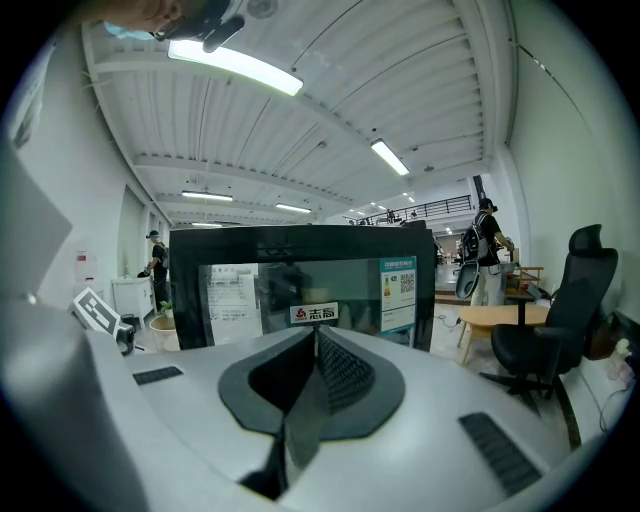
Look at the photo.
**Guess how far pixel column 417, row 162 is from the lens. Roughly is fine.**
251 cm.

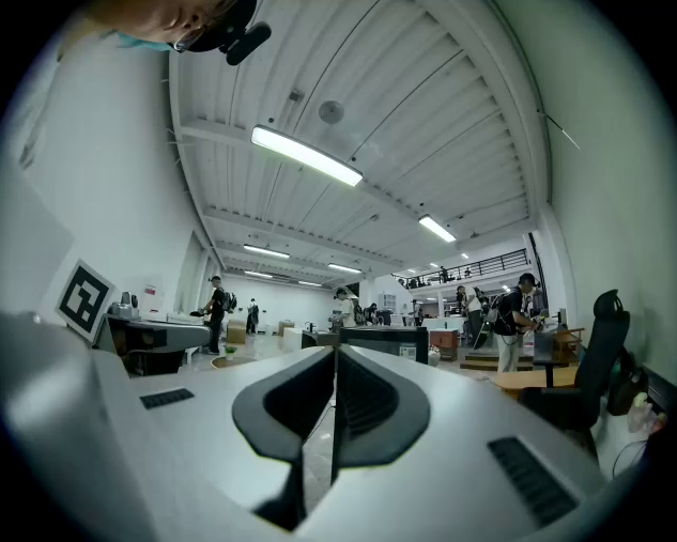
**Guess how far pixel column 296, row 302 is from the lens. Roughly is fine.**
554 cm.

